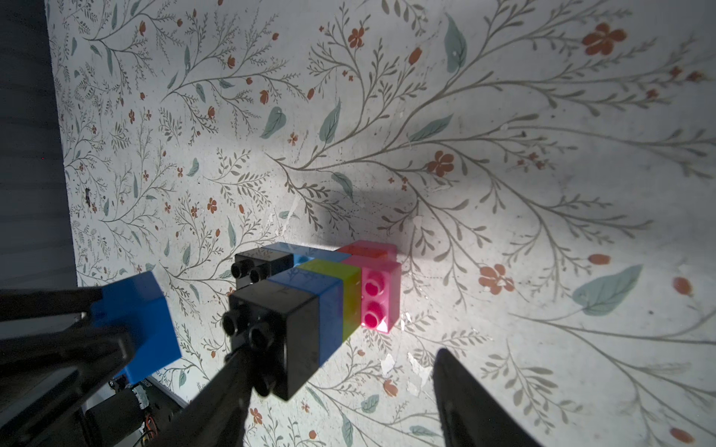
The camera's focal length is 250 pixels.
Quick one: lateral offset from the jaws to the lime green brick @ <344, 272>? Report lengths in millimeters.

left by 3 mm

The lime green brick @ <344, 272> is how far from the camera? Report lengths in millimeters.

122 mm

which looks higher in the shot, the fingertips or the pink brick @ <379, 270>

the pink brick @ <379, 270>

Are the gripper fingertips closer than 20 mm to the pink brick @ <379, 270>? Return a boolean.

false

